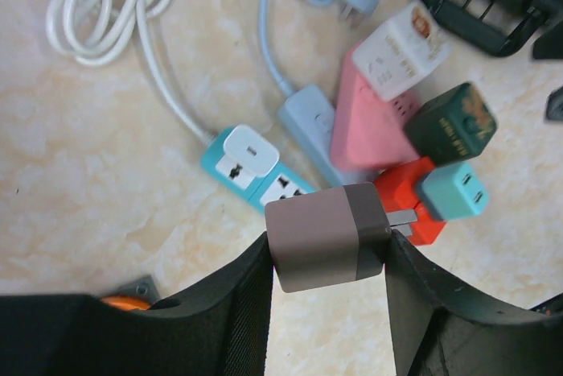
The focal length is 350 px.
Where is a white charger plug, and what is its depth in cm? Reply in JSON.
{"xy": [404, 50], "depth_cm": 28.3}
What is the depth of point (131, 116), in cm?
31.6
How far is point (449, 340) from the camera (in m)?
0.07
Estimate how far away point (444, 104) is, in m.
0.30
